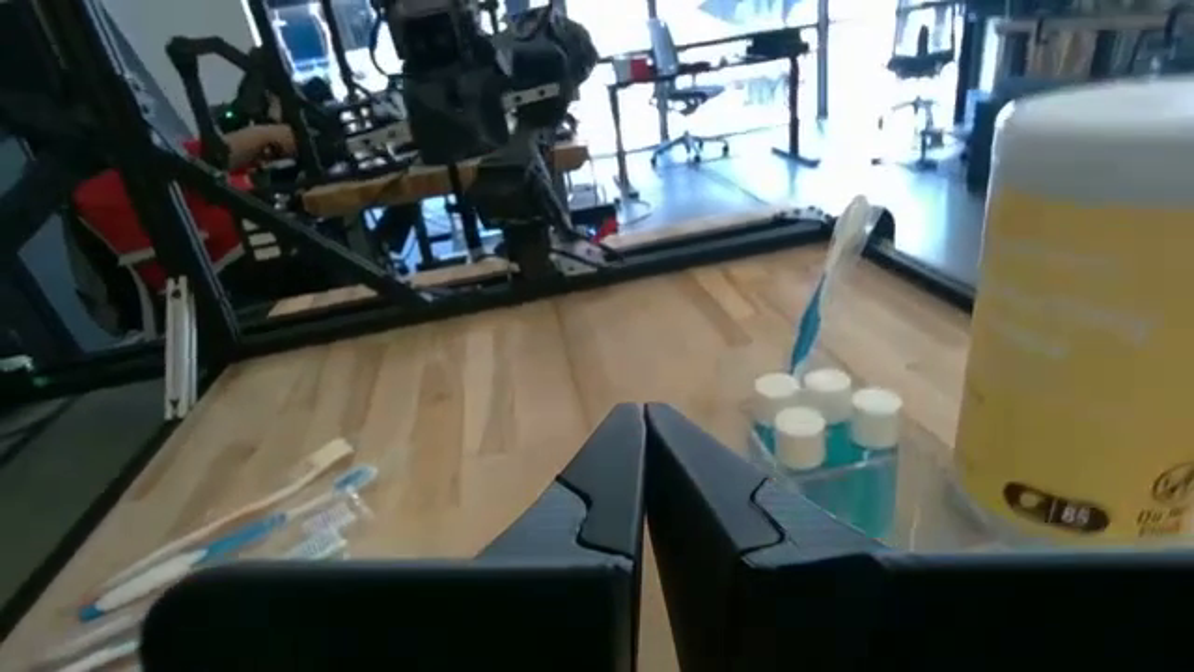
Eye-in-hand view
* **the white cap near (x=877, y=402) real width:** 2.0 centimeters
